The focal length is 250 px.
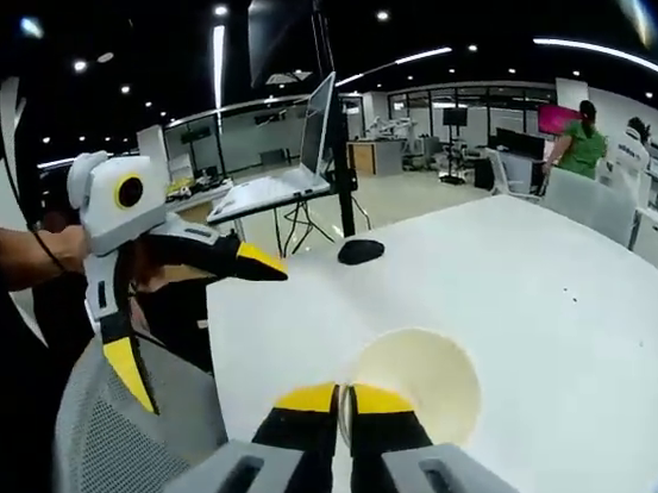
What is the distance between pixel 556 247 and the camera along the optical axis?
0.48m

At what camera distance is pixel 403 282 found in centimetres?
44.0

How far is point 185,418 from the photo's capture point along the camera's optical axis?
8.02 inches

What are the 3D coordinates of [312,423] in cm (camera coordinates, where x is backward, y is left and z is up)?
(-6.8, 0.6, -5.8)

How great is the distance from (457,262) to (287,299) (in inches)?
13.90

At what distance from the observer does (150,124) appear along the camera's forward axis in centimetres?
435.5

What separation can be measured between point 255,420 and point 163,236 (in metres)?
0.22

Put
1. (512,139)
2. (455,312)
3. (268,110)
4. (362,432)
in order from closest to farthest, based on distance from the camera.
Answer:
(362,432), (455,312), (512,139), (268,110)

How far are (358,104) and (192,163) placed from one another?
4296mm

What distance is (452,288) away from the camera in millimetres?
404

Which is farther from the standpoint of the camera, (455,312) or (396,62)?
(396,62)

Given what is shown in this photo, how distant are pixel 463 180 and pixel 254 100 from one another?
16.326 feet

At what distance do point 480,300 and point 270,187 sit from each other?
0.53m

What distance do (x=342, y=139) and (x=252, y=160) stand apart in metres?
5.66

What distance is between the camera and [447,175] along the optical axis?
416.6 cm

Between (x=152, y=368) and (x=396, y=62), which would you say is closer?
(x=152, y=368)

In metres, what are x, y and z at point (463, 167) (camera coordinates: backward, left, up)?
(-4.298, -2.634, 1.617)

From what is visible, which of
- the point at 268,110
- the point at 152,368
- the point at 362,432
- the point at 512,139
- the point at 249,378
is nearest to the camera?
the point at 362,432

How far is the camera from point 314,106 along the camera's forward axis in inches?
22.29

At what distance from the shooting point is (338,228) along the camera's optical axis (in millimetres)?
2604

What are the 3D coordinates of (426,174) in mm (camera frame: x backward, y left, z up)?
(-4794, -2003, 1523)

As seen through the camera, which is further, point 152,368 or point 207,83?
point 207,83

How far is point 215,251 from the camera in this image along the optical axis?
0.630 feet
